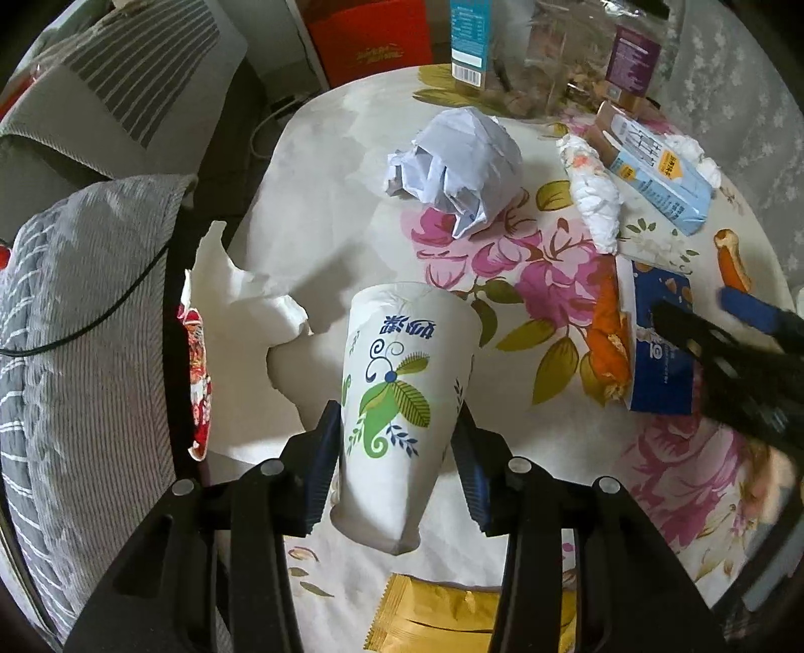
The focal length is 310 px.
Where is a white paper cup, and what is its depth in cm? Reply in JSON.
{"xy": [411, 343], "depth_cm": 9.0}
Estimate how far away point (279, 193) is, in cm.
23.3
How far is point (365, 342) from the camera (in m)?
0.097
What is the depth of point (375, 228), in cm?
20.2
